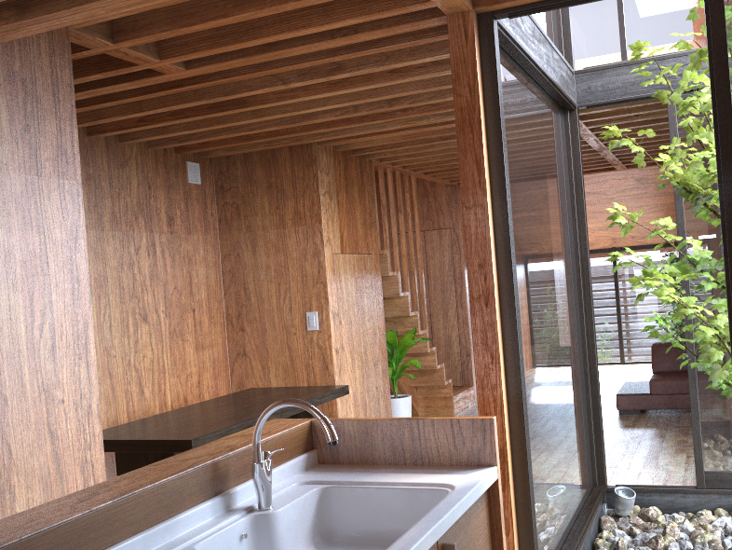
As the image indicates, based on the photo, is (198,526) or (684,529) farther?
(684,529)

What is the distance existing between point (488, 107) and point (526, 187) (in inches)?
30.0

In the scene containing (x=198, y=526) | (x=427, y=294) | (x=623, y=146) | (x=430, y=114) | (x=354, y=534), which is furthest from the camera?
(x=427, y=294)

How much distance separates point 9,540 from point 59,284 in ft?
4.64

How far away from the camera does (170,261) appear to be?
5364 millimetres

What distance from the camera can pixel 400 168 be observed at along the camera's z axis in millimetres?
7099

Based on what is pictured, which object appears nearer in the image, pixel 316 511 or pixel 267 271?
pixel 316 511

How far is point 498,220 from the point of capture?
10.1ft

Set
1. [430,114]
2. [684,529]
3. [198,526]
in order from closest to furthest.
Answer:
1. [198,526]
2. [684,529]
3. [430,114]

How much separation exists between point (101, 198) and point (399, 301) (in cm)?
297

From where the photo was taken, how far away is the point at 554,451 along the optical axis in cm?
389

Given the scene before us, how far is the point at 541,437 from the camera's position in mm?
3642

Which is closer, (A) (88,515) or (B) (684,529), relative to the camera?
(A) (88,515)

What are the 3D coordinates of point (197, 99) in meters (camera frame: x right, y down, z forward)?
(-0.83, -0.87, 4.10)

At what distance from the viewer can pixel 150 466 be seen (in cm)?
195

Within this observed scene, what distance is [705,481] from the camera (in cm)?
471

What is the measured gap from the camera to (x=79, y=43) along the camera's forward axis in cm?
305

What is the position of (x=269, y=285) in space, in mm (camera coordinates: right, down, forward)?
(-672, 75, 5753)

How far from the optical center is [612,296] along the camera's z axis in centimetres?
1102

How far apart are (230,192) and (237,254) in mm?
444

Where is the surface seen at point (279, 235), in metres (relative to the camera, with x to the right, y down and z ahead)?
(-0.60, -0.27, 5.71)

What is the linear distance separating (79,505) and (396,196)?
7.49 metres

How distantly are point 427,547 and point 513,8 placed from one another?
2081mm
